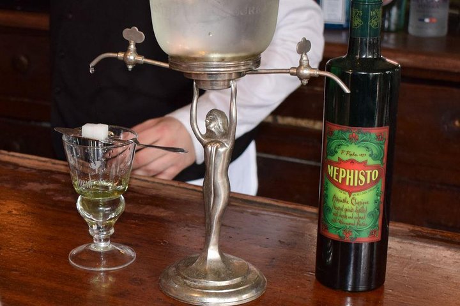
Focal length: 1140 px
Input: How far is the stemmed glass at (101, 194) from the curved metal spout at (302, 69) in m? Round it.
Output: 0.3
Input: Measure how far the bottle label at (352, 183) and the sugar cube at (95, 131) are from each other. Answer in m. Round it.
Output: 0.3
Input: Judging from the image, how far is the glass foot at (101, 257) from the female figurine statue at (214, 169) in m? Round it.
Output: 0.2
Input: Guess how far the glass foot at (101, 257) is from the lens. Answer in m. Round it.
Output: 1.3
